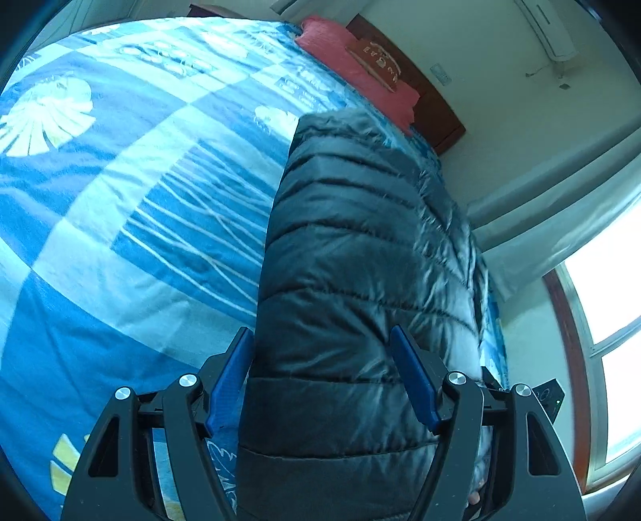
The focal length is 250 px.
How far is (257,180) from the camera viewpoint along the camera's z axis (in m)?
0.217

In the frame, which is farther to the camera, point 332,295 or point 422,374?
point 332,295

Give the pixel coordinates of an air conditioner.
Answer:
(549, 28)

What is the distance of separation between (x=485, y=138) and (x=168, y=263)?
181.1 centimetres

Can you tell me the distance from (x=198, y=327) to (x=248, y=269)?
5.7 cm

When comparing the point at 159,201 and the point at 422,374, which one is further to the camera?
the point at 159,201

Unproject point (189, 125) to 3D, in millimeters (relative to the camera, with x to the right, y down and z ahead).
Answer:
(-133, -142, 188)

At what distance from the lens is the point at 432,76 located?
1152 mm

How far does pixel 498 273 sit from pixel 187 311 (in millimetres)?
947

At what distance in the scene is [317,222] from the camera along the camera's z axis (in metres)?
0.122

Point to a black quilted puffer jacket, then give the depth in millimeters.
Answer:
[360,260], 120 millimeters

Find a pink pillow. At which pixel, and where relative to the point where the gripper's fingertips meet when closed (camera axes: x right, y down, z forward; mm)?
(360, 68), offset (181, -1013, 773)

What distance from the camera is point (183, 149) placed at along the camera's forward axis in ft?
0.565

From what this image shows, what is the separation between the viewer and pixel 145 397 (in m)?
0.061

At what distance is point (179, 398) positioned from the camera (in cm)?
5.9

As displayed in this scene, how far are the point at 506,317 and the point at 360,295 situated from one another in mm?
966

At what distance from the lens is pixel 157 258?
12.4 cm

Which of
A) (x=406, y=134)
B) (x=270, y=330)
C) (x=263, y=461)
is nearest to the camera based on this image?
(x=263, y=461)

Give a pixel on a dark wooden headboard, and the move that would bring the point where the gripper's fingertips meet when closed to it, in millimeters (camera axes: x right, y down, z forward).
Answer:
(433, 104), offset (741, -1137, 1139)

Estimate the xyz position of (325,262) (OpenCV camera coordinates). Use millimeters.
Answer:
(1, -2, 112)

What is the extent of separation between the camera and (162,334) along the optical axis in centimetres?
11.1
